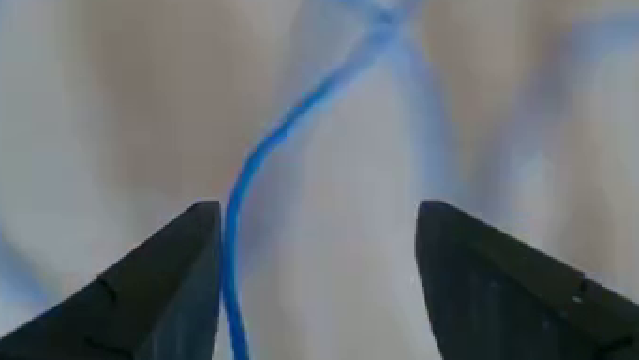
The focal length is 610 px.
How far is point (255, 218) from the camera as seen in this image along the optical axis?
176 millimetres

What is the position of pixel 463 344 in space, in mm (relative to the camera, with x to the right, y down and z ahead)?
(21, 23, 92)

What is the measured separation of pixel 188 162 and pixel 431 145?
0.07 metres

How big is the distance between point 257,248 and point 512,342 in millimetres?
108

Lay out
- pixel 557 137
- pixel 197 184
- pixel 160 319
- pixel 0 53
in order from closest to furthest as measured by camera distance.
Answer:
pixel 160 319 → pixel 0 53 → pixel 197 184 → pixel 557 137

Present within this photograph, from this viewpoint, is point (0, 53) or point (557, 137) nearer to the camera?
point (0, 53)

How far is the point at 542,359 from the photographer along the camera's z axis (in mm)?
72

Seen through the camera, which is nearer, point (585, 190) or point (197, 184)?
point (197, 184)

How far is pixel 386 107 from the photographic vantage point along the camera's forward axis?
7.14 inches

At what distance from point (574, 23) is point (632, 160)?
51 mm

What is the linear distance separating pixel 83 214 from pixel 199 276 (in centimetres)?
9.3

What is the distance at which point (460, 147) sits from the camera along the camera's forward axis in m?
0.19

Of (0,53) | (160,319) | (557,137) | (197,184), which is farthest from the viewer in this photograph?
(557,137)

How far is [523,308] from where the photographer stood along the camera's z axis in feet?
0.25

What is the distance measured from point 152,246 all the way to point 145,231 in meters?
0.09

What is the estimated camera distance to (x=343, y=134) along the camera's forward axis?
179 mm

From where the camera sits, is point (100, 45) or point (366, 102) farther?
point (366, 102)

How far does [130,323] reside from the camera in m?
0.06

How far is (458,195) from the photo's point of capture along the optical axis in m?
0.19

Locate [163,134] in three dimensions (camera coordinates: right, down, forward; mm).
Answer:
(-43, -13, 163)

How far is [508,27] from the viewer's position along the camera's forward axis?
189 millimetres

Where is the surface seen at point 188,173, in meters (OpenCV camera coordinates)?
(-0.037, -0.002, 0.167)

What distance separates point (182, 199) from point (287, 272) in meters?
0.04
